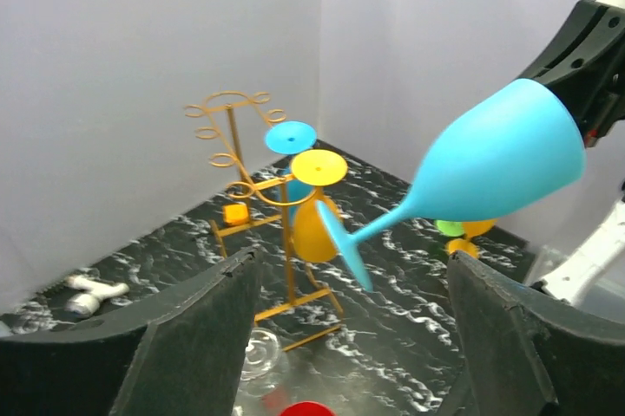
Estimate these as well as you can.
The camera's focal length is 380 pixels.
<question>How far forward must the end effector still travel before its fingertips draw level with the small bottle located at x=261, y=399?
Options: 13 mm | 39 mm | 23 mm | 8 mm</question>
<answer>23 mm</answer>
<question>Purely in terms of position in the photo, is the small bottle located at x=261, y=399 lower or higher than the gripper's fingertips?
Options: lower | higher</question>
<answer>lower</answer>
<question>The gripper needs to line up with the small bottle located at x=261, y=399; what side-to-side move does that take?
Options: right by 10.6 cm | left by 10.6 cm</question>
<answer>left by 10.6 cm</answer>
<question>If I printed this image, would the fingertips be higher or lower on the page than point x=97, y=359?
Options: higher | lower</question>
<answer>higher</answer>
